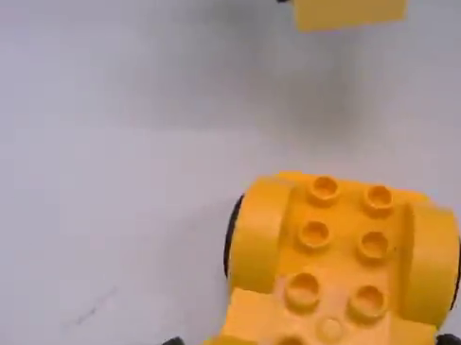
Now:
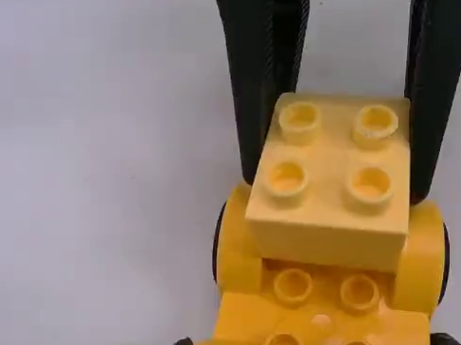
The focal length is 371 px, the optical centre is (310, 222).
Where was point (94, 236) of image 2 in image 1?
out of view
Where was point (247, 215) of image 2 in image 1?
moved
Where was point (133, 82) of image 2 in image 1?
out of view
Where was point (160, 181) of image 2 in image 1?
out of view
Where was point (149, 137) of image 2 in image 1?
out of view
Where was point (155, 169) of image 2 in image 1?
out of view
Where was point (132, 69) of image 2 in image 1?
out of view
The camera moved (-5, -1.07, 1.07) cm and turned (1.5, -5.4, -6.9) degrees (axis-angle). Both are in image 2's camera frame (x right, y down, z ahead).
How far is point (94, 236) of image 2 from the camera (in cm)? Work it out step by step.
In image 1: out of view, so can't triangulate
Depth by eye: about 12.1 cm
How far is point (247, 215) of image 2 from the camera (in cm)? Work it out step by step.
In image 1: it moved, so can't triangulate
Depth by eye: about 7.5 cm
